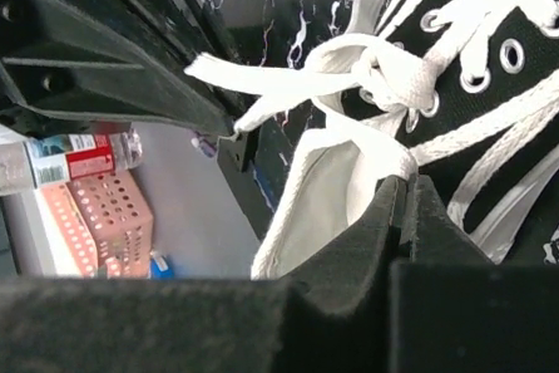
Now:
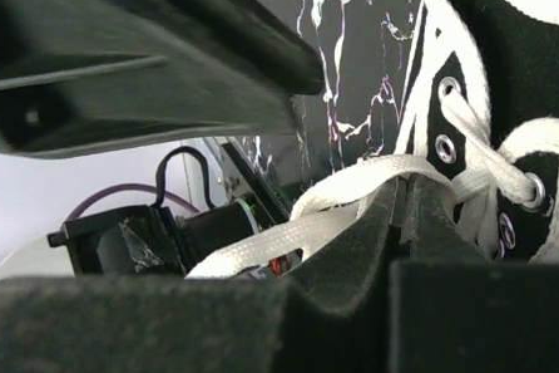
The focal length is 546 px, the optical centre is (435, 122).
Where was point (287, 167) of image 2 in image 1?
[245, 3]
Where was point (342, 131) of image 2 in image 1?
out of view
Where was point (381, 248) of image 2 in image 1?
on the gripper
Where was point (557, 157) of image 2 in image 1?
out of view
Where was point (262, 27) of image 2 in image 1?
moved
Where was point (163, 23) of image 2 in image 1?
moved
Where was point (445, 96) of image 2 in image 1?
out of view
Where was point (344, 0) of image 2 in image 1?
out of view
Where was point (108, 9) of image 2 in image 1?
moved
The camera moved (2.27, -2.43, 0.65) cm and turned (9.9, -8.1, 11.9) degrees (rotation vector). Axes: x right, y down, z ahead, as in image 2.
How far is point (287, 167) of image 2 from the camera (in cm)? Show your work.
In image 1: (245, 3)
Lens distortion: small
Without the rotation = (245, 3) rotated by (-9.9, 8.1, -11.9) degrees = (320, 133)
Parallax in y = 133 - 167 = -34 px
Pixels from centre = 133 - 122 = 11 px
Depth = (focal length * move down - pixels from centre * move ahead) / parallax = (546 * (-2.43) - 11 * 0.65) / (-34) = (-1326.78 - 7.15) / (-34) = -1333.93 / (-34) = 39.2 cm
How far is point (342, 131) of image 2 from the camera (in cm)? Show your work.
In image 1: out of view, so can't triangulate
Depth ≈ 30.4 cm
